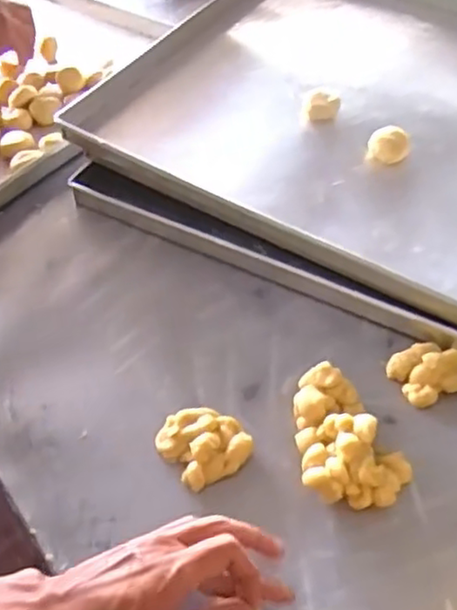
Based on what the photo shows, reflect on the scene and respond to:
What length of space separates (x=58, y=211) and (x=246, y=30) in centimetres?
34.5

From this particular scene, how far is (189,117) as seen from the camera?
0.75m

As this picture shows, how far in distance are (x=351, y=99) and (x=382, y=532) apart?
465 millimetres

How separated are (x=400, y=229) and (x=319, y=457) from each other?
24.2 centimetres

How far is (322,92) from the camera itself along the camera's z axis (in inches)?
27.80

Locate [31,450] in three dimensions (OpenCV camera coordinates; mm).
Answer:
(-157, 113, 535)

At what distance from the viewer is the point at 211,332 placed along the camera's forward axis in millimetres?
604

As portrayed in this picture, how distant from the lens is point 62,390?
57.1 centimetres

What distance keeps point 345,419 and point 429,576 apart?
116 millimetres

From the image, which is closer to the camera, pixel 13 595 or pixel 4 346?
pixel 13 595

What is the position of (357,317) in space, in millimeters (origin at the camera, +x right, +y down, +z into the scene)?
(117, 9, 595)

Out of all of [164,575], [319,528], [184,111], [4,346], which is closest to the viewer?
[164,575]

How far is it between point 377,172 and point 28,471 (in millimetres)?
426

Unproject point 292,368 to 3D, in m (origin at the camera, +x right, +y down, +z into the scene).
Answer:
(0.055, 0.052, 0.571)

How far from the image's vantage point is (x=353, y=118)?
71.0 cm

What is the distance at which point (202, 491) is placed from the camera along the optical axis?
1.652 ft

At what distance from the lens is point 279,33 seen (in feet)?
2.67

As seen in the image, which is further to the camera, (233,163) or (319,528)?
(233,163)

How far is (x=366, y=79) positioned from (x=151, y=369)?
0.44 meters

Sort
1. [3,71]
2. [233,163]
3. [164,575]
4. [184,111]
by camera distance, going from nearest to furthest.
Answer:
[164,575] → [233,163] → [184,111] → [3,71]

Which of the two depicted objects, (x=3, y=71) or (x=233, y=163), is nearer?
(x=233, y=163)

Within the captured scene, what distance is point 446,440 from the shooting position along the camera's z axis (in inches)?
20.56

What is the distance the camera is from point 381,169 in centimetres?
66.0
